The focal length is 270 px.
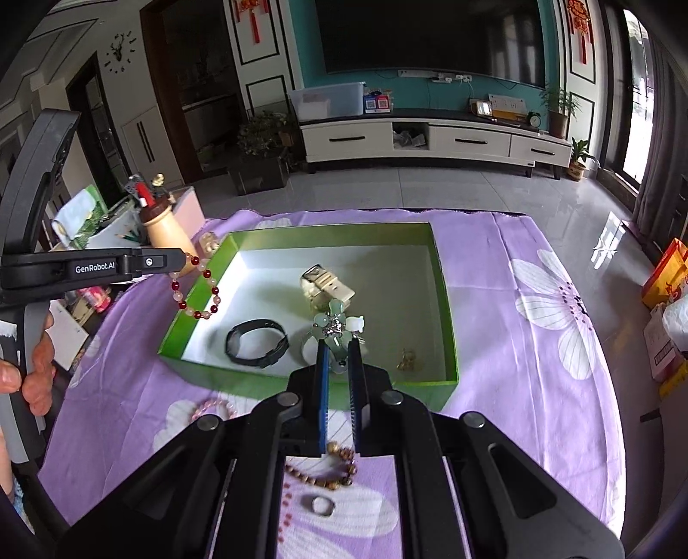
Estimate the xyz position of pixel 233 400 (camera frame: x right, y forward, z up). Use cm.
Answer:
(-11.5, 24.8, -13.0)

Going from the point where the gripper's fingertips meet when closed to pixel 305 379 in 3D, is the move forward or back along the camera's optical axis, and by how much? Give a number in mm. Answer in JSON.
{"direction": "back", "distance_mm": 39}

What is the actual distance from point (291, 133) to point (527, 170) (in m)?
1.76

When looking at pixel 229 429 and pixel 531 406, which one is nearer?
pixel 229 429

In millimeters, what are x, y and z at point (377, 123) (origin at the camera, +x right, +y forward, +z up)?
(239, 1460, 993)

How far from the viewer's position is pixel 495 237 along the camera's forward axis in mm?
383

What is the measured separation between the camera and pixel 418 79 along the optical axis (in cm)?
142.4

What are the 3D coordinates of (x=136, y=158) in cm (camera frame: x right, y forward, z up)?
(-222.3, 202.8, 133.2)

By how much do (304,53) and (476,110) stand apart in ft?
4.27

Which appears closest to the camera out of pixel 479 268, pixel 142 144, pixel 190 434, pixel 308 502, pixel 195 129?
pixel 190 434

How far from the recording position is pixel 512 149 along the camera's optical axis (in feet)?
4.53

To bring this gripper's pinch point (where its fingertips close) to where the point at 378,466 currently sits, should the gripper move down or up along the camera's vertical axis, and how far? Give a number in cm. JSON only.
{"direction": "down", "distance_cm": 12.5}

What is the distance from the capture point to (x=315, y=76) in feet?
4.92

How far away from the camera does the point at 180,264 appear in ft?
0.57

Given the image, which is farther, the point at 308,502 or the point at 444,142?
the point at 444,142

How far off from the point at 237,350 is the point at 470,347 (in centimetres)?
26.2

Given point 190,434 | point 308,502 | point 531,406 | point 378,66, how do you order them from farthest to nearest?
1. point 378,66
2. point 531,406
3. point 308,502
4. point 190,434

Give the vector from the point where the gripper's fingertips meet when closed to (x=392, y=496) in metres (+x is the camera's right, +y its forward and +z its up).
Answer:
(0.043, 0.035, -0.145)

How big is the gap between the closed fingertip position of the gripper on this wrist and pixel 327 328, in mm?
16

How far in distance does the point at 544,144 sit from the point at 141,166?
147.02 inches

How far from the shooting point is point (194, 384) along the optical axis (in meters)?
0.26

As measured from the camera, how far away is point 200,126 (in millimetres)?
2407

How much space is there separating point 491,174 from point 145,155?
10.530 ft

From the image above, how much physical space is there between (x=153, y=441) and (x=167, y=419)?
0.120ft

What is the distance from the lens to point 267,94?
5.255ft

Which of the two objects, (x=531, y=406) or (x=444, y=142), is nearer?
(x=531, y=406)

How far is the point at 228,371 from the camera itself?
19.5 centimetres
